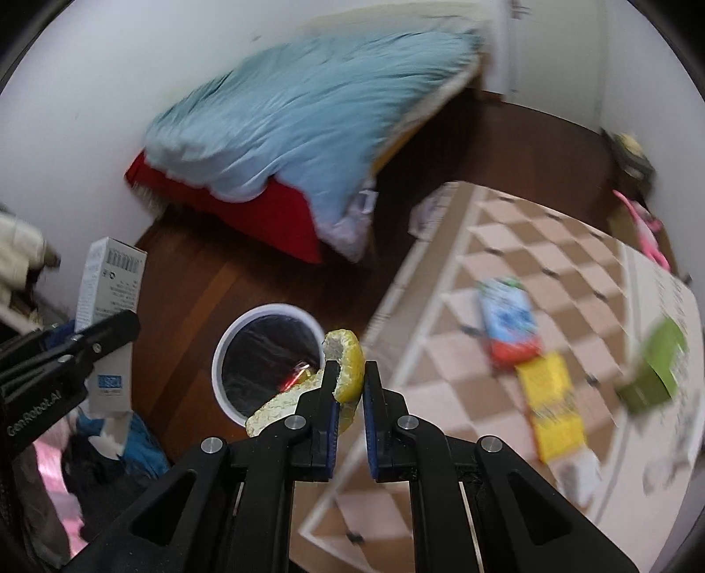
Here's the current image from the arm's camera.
Query: What's the depth of the spot at pixel <300, 219> in this frame? Give it in cm.
Result: 69.6
Query: distance from camera to the spot at pixel <389, 135>? Give it in cm.
Result: 50.1
Query: Of the spot at pixel <212, 136> and the spot at pixel <320, 120>, which one is farther from the camera?
Result: spot at pixel <212, 136>
Query: what depth is the spot at pixel <243, 158> at
Give it in cm.
Result: 52.3
Query: Depth of the spot at pixel <487, 143> from the viewer? Give it in cm.
Result: 121.3
Query: For this image, determine the depth of the spot at pixel <430, 92>. Give it in cm.
Result: 61.8
Query: In three-dimensional space, how far apart are the spot at pixel <243, 158> and the spot at pixel <487, 143>? Give it in cm.
Result: 135.0
